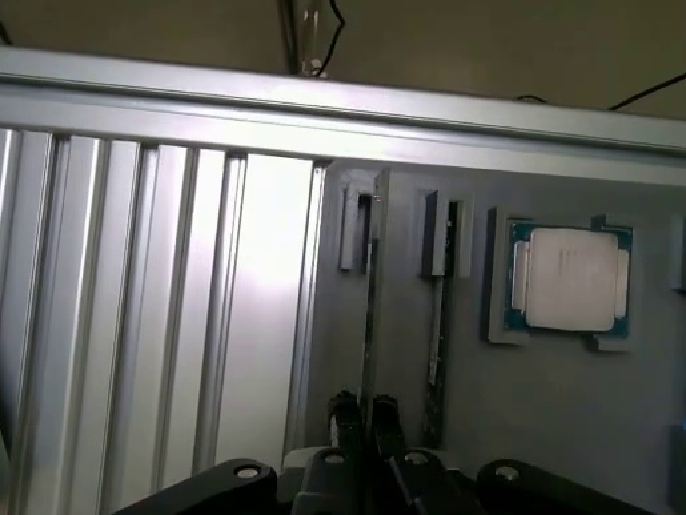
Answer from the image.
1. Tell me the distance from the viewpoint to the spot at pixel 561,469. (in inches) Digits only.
9.0
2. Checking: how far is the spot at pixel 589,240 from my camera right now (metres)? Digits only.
0.220
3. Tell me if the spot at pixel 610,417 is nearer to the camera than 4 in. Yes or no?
no
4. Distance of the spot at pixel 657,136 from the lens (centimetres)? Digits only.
24.8
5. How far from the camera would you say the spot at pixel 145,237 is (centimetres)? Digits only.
23.2
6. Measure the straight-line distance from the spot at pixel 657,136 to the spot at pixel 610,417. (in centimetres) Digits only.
13.0
